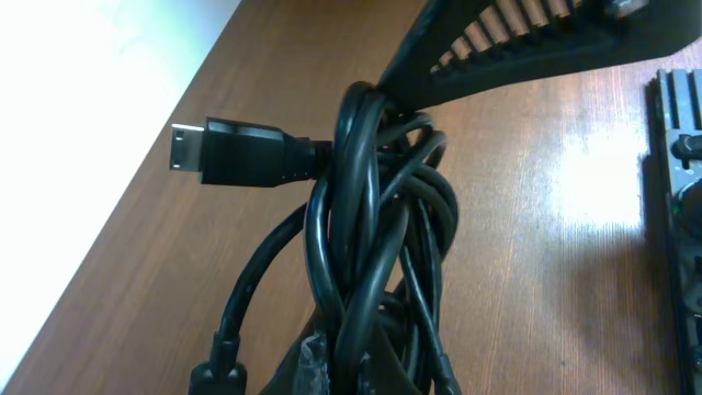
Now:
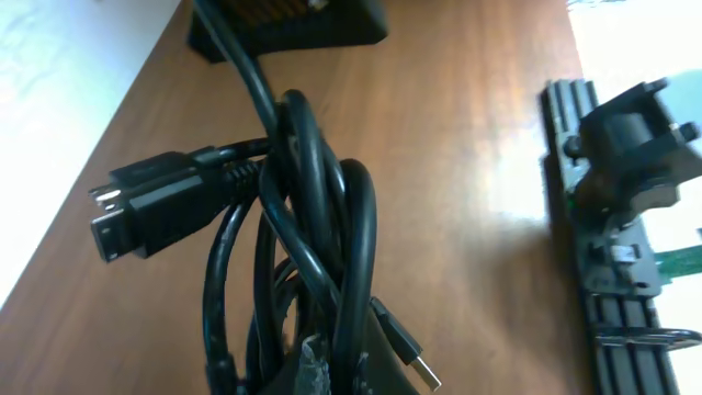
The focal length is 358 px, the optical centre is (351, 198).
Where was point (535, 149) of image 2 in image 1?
[635, 147]
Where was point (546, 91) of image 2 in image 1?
[656, 82]
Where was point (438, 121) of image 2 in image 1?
[522, 107]
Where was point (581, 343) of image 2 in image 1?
[674, 367]
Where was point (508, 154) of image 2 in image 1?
[601, 149]
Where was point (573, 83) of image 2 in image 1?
[691, 75]
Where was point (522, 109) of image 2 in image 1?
[623, 100]
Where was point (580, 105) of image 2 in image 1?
[698, 101]
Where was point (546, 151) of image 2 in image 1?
[648, 151]
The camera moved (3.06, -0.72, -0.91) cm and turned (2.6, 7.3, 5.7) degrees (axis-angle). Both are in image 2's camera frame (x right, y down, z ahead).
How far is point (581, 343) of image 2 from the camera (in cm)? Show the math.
In image 1: (674, 367)
Lens distortion: small
Corrected for the turn = (674, 367) rotated by (-2.6, -7.3, -5.7) degrees = (619, 341)
Disparity in x = 619 - 581 = 38 px
Pixels from centre = 619 - 351 = 268 px
Depth = (focal length * move right - pixels from centre * move ahead) / disparity = (358 * 3.06 - 268 * (-0.91)) / 38 = (1095.48 - (-243.88)) / 38 = 1339.36 / 38 = 35.2 cm
